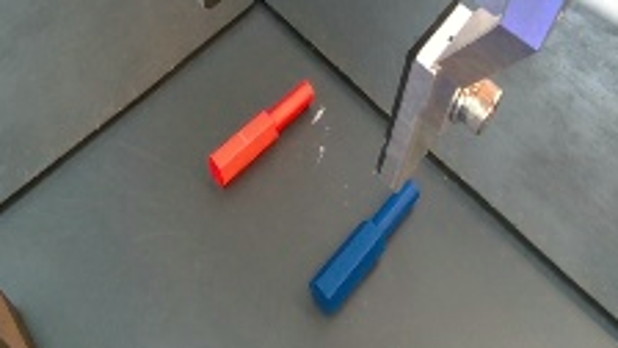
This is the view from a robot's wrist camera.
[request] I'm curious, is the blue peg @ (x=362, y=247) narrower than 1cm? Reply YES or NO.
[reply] NO
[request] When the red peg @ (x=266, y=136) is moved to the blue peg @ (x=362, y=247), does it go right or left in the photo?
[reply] right
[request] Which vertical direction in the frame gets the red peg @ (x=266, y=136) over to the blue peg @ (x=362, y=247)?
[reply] down
